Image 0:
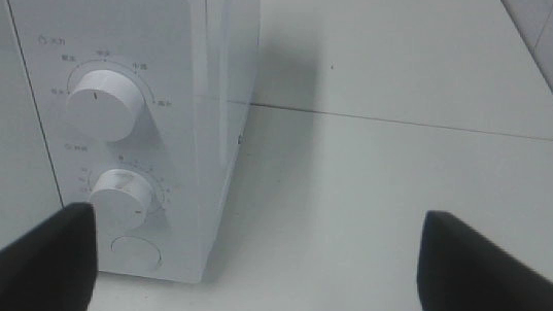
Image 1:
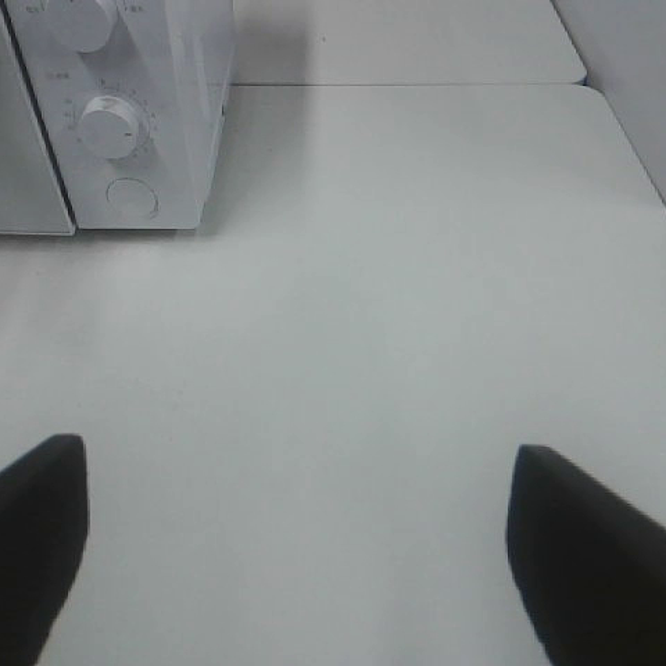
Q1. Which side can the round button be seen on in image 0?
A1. Left

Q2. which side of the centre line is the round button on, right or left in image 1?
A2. Left

